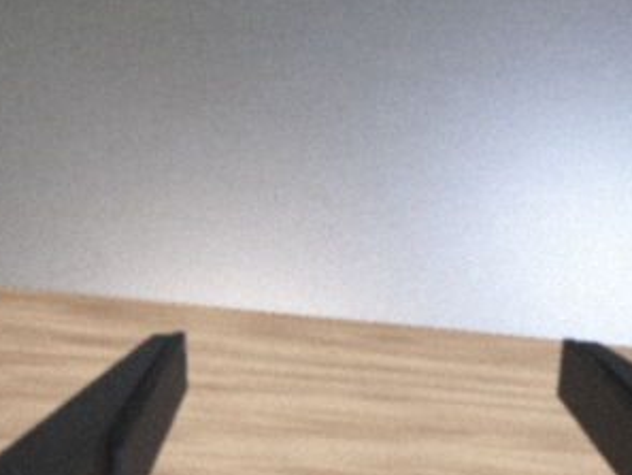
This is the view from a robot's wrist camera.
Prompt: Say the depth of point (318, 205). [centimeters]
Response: roughly 23.1 cm

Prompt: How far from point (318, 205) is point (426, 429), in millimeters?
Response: roughly 96 mm

